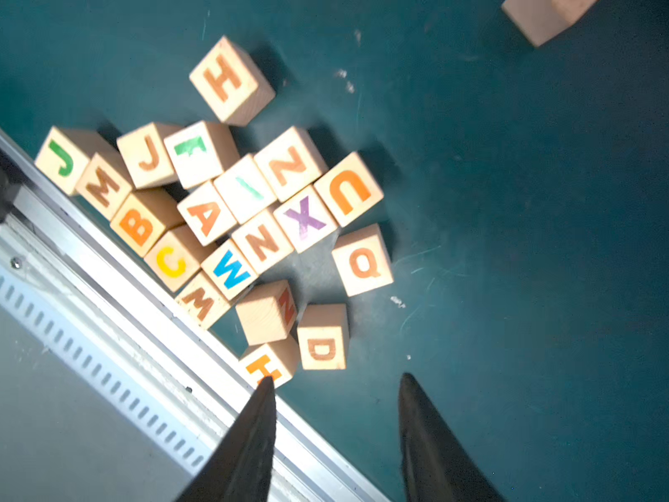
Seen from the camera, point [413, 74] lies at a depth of 16.8 centimeters.
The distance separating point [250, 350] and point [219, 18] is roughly 20.3 centimeters.
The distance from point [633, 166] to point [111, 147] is 33.8 centimeters.
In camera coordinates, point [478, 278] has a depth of 19.4 centimeters.
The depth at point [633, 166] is 16.8 centimeters.
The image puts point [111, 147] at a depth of 19.6 centimeters.
